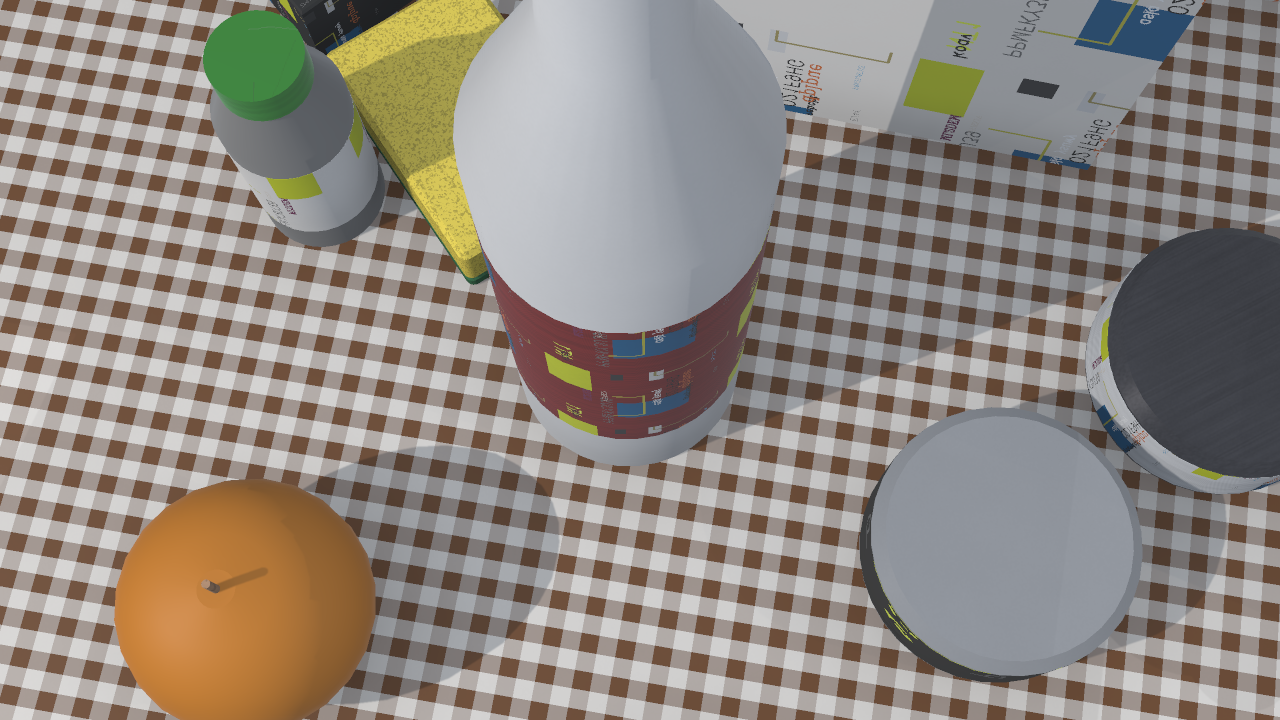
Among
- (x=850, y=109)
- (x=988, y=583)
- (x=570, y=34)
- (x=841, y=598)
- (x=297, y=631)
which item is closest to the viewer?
(x=570, y=34)

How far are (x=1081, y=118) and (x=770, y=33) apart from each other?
0.358 ft

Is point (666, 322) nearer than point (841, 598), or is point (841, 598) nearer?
point (666, 322)

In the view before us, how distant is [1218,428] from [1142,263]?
6.0cm

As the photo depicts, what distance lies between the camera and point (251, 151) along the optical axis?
1.506 ft

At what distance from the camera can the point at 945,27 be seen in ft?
1.53

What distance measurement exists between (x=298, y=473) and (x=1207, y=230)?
1.036 ft

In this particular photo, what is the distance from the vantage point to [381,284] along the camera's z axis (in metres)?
0.53

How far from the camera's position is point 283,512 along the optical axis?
441 millimetres

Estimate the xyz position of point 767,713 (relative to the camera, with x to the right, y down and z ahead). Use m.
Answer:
(0.041, 0.115, 0.483)

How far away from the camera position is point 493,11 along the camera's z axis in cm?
52.5

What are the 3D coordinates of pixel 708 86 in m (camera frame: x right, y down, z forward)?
(0.014, -0.055, 0.299)

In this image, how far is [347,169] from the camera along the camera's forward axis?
488mm

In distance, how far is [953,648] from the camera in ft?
1.50

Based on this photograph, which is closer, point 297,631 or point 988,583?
point 297,631

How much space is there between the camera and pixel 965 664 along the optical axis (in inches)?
17.98

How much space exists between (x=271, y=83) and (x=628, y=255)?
0.17 m

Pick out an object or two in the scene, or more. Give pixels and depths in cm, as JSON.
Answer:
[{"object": "can", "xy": [1000, 545], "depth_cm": 46.3}]
